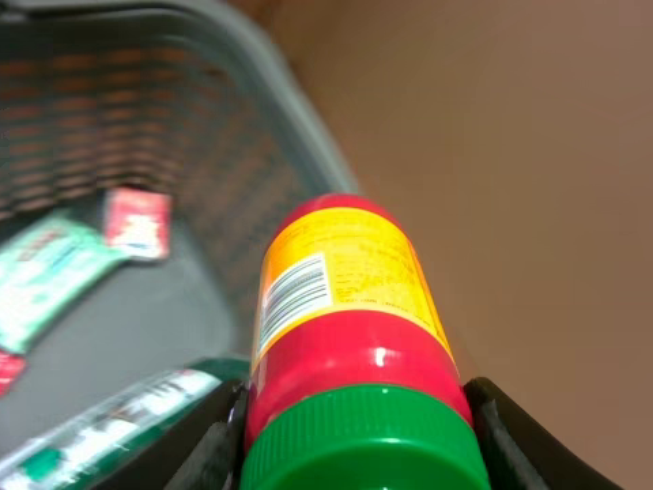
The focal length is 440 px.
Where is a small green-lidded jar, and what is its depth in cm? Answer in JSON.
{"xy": [367, 436], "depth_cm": 6.3}
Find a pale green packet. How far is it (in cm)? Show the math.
Pixel: (14, 290)
Edges: (3, 245), (62, 309)
Size in the image = √((62 - 3)² + (309 - 245)²) = 87 px
Actual size ≈ 7.8 cm
Distance from the camera = focal length · actual size / size in the image = 440 · 7.8 / 87 = 39.4 cm
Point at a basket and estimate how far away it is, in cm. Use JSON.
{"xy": [93, 95], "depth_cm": 34.0}
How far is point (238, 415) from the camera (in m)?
0.086
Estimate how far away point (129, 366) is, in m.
0.435
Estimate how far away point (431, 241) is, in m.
0.704
